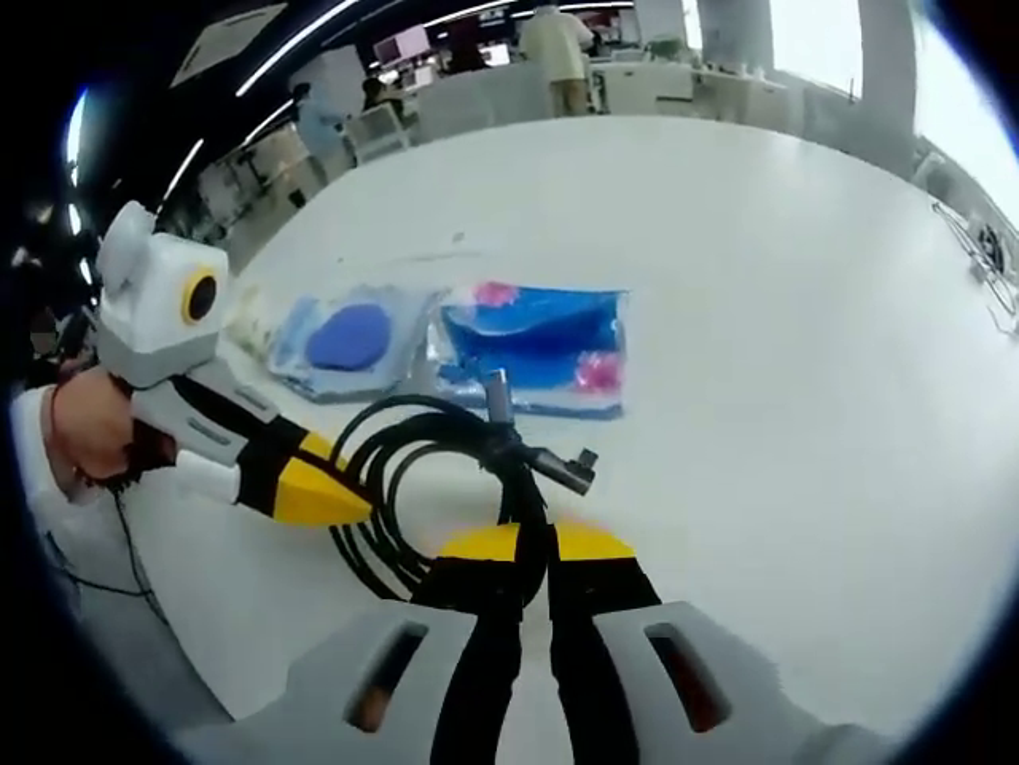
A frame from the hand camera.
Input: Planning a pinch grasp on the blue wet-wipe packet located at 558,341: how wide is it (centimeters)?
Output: 13.5 cm.
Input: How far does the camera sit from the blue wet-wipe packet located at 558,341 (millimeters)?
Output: 220 mm.
